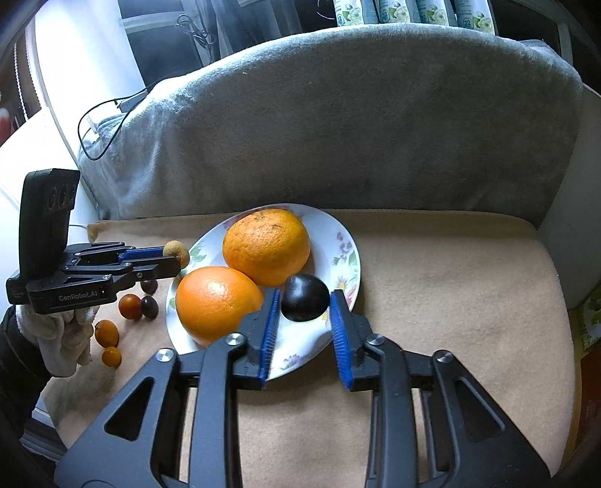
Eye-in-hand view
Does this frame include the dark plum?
Yep.
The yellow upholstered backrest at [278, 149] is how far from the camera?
I can't see the yellow upholstered backrest here.
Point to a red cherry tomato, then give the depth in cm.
[129, 305], 20.9 cm
